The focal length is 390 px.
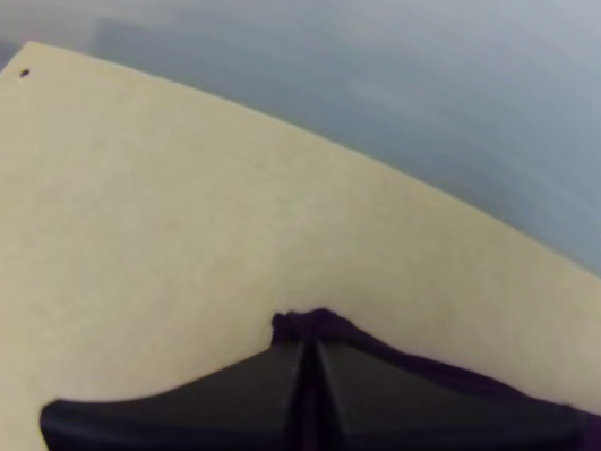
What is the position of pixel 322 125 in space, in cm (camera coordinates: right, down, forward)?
(2.1, -9.8, 37.3)

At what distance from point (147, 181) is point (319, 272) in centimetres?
9.5

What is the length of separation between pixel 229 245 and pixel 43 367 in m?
0.105

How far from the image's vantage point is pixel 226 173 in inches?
7.55

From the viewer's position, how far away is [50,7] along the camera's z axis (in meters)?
0.326

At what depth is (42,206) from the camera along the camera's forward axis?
0.542ft

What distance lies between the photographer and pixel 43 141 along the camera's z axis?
179 mm

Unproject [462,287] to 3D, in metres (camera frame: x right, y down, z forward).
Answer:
(0.086, 0.032, 0.192)

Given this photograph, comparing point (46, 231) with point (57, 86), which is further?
point (57, 86)

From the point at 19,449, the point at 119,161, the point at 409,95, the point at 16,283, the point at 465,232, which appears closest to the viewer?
the point at 19,449

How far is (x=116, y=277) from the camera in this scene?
161mm

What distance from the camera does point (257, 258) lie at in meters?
0.177

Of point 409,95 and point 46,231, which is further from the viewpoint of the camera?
point 409,95

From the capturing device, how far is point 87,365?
14.2cm

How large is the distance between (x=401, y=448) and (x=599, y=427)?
0.836 feet

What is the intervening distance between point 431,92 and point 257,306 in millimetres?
233

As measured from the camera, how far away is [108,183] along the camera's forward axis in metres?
0.177

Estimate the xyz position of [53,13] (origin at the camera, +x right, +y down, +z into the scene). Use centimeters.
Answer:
(-28.2, -24.7, 33.2)

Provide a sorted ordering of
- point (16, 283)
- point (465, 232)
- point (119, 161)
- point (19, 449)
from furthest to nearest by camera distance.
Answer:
point (465, 232) → point (119, 161) → point (16, 283) → point (19, 449)

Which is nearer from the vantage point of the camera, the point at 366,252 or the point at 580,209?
the point at 366,252

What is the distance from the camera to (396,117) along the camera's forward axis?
33.4 cm

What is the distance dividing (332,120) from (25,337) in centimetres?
31.1

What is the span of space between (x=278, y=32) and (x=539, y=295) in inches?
10.89
